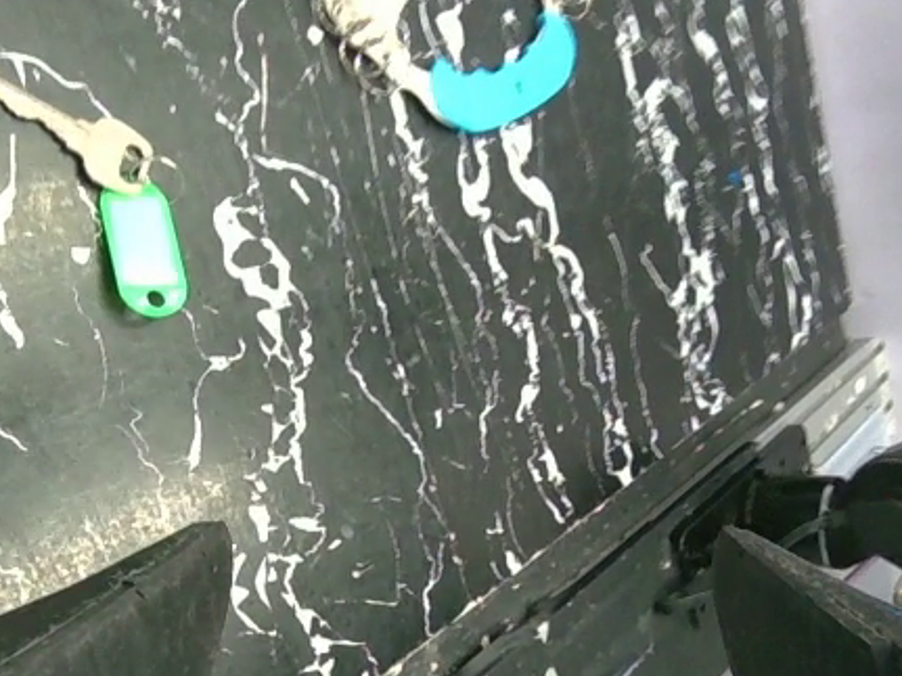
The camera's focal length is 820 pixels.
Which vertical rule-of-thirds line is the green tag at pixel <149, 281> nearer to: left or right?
left
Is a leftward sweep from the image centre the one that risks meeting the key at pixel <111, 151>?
yes
